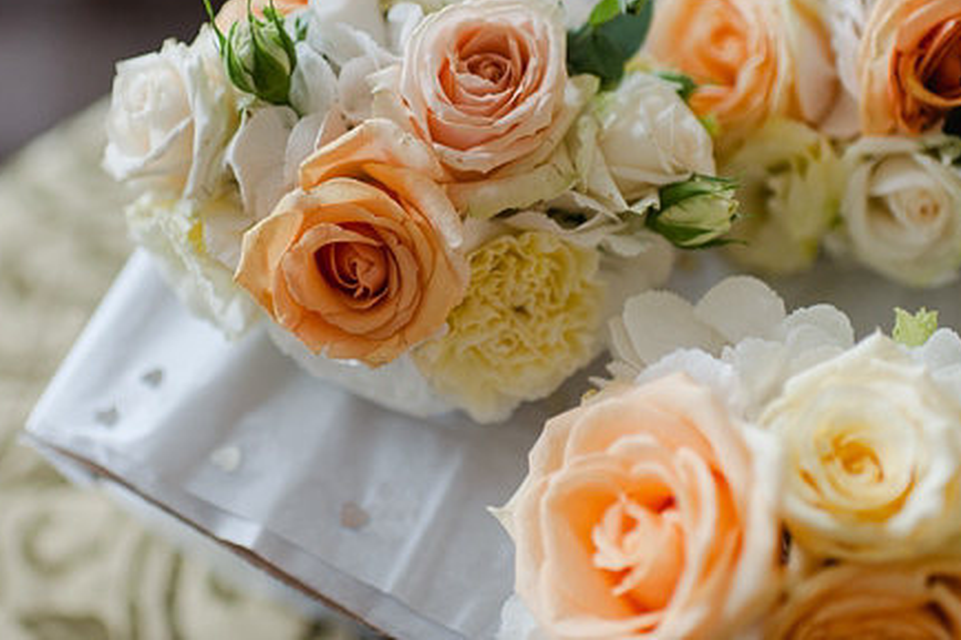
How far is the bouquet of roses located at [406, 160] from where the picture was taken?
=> 21.5 in
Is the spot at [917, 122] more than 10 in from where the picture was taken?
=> yes
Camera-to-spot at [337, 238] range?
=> 21.0 in
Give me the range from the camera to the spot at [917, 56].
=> 24.1 in
